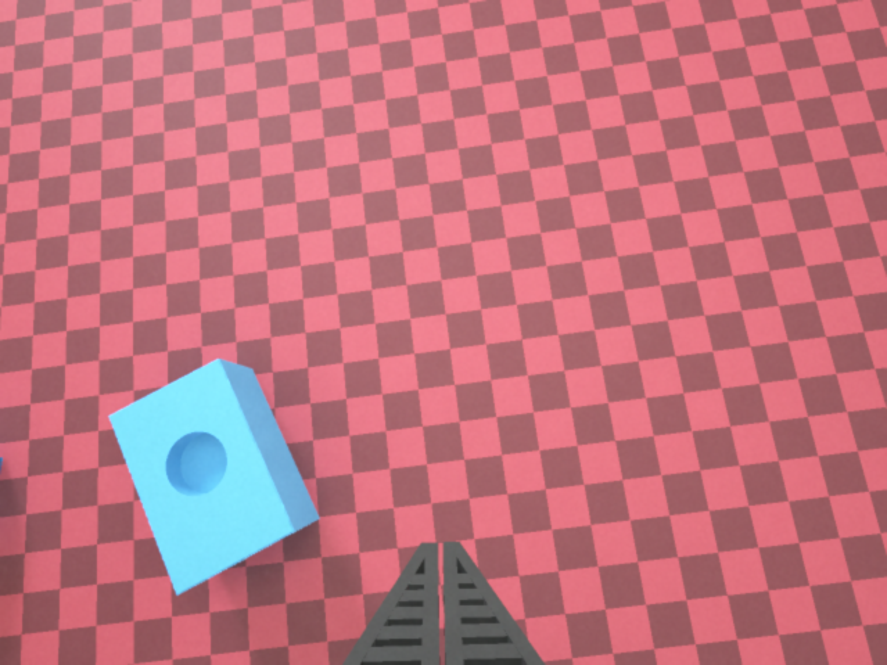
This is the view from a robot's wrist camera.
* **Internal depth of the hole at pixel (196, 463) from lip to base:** 0.9 cm
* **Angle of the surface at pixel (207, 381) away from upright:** 90°
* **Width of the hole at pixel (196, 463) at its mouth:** 2.0 cm
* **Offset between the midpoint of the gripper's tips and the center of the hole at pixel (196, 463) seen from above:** 8.3 cm
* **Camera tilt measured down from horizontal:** 78°
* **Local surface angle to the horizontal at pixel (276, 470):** 90°
